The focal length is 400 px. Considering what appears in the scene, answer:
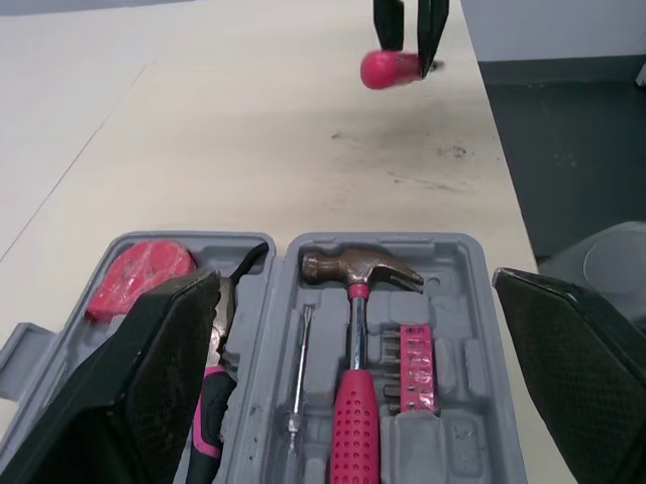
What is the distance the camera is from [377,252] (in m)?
0.246

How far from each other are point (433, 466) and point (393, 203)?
0.177m

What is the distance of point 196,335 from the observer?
0.273ft

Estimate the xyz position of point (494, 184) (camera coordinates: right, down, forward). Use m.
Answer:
(0.126, -0.044, 0.297)

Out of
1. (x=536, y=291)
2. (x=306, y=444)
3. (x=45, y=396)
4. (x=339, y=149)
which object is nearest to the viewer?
(x=536, y=291)

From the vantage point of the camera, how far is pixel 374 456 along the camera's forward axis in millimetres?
179

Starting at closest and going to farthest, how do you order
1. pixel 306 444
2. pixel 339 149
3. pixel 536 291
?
1. pixel 536 291
2. pixel 306 444
3. pixel 339 149

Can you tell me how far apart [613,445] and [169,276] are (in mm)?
237

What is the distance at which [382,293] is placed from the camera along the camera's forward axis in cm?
22.9

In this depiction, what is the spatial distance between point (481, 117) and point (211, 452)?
0.327 m

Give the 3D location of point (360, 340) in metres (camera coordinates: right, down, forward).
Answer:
(0.019, 0.053, 0.215)

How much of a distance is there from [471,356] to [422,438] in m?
0.049

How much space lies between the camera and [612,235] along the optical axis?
325 mm

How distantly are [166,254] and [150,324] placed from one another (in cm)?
21.1

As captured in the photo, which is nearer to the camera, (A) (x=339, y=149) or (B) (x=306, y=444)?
(B) (x=306, y=444)

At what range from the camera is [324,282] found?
250mm

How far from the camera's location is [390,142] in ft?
1.118

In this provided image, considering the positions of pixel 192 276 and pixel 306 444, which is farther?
pixel 306 444

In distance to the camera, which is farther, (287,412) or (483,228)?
(483,228)

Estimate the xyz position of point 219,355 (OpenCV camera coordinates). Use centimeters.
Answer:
(-5.8, 6.2, 21.8)

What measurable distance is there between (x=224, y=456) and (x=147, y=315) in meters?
0.144

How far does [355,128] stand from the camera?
0.358m

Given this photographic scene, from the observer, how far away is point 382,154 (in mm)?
331
